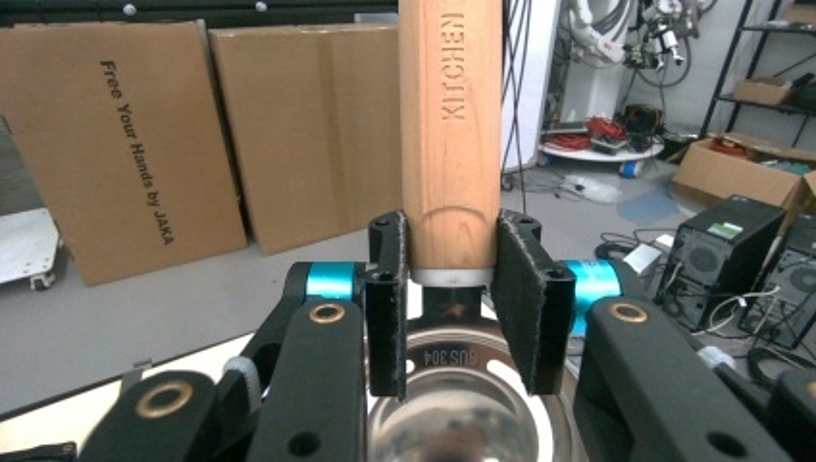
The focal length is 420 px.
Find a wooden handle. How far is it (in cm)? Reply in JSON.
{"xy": [449, 27], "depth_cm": 9.6}
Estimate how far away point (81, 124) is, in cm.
137.8
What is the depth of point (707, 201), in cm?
219.2
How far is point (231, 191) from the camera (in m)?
1.721
